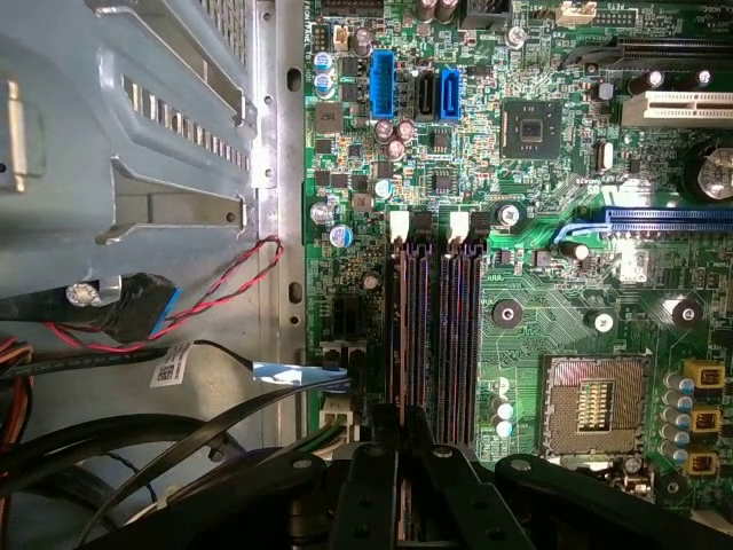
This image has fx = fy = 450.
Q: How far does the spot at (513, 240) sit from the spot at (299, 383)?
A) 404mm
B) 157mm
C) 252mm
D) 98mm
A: D
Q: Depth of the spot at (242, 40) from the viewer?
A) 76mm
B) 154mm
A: B
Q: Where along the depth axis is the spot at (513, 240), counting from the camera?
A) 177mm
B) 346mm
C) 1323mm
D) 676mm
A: A
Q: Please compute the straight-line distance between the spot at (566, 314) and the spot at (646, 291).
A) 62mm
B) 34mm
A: B
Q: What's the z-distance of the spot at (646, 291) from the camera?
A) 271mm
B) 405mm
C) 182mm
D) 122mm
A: C
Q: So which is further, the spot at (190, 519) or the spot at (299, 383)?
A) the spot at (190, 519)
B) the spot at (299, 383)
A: B
